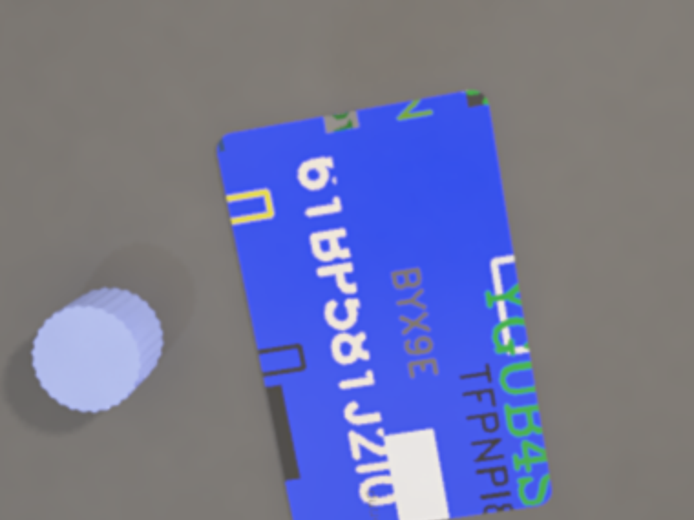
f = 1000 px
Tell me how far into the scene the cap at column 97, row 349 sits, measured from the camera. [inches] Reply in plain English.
Maybe 7.6 inches.
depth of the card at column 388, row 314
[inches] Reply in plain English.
About 7.9 inches.
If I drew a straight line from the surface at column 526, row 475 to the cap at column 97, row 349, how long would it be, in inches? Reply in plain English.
Best guess: 3.5 inches.
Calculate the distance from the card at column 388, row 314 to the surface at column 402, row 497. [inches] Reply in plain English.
About 1.5 inches, straight-line.
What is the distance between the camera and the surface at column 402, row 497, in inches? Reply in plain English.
Roughly 8.2 inches.
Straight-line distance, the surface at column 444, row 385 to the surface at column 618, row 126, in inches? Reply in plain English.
Best guess: 2.4 inches.
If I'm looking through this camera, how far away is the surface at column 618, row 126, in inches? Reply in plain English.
The camera is 7.5 inches from the surface at column 618, row 126.
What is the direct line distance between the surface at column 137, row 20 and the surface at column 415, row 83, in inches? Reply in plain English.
It comes to 2.2 inches.
